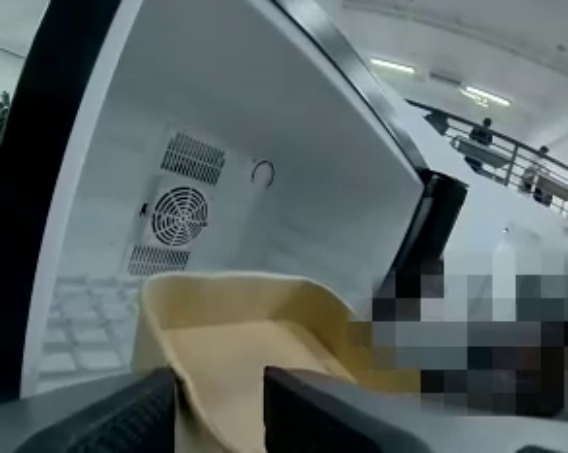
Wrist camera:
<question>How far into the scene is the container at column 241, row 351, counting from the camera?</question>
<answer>15.3 cm</answer>
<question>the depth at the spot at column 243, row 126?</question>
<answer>36.1 cm</answer>
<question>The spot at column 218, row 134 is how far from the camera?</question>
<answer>35.7 cm</answer>
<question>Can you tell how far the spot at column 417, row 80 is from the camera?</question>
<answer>554.1 cm</answer>
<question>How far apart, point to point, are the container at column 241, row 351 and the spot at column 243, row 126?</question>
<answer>28.9 cm</answer>
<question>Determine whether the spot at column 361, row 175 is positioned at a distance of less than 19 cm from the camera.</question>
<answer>no</answer>
